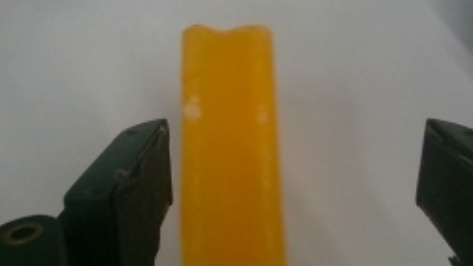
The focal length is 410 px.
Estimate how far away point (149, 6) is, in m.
0.200
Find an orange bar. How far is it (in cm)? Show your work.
Location: (232, 223)
Edges: (184, 189), (280, 187)
Apparent size = √((280 − 184)² + (189 − 187)²) = 96 px
Real size ≈ 2.7 cm
Distance from the camera = focal length × real size / apparent size = 410 × 2.7 / 96 = 11.5 cm
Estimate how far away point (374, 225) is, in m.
0.176
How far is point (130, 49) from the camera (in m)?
0.194
